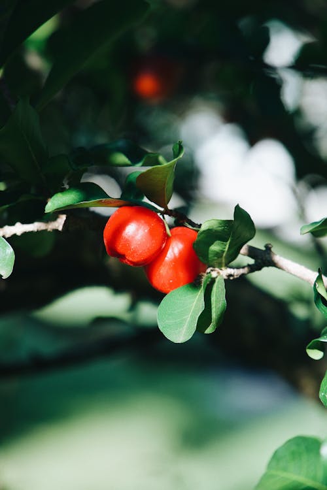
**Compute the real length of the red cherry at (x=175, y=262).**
2.3 centimetres

